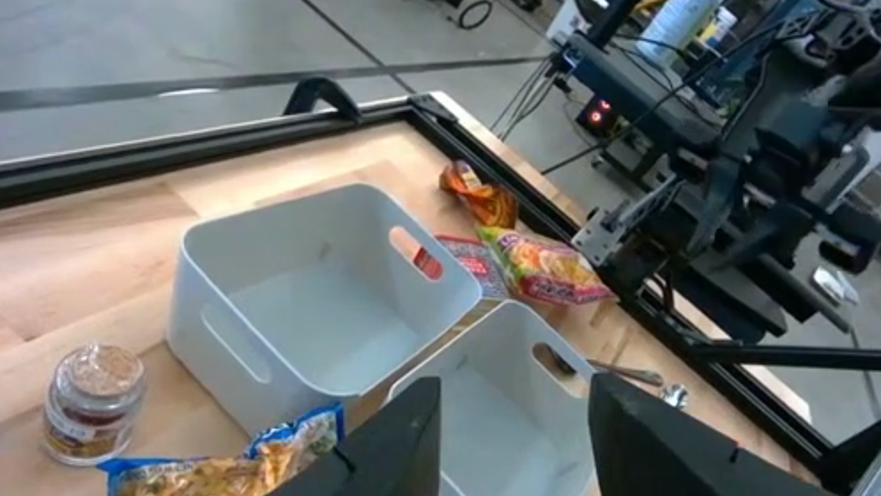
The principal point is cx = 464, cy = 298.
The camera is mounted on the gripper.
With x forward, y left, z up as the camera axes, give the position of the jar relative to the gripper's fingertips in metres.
(0.153, 0.181, -0.024)
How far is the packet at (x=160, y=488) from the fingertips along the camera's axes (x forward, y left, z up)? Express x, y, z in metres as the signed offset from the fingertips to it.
(0.134, 0.141, -0.062)
